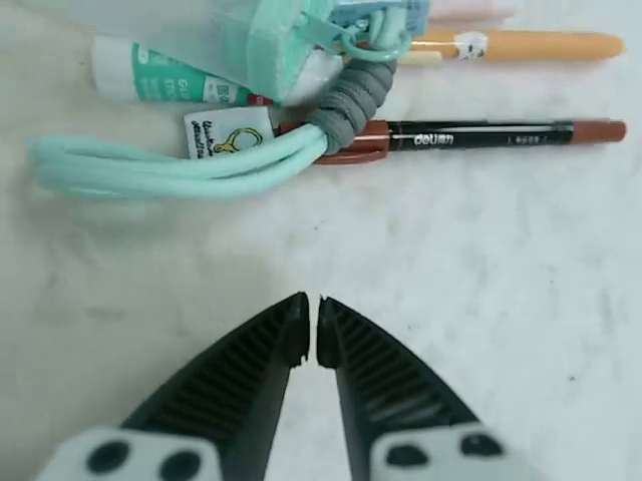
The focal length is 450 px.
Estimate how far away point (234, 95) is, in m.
0.14
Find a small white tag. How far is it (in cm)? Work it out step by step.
Position in the image: (217, 132)
Edge pixels: (188, 137), (271, 125)
Size in the image = sqrt((271 - 188)^2 + (137 - 125)^2) = 84 px
Physical size: about 2.5 cm
Distance = focal length * physical size / size in the image = 450 * 2.5 / 84 = 13.4 cm
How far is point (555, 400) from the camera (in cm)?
14.9
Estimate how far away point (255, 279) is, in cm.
14.1
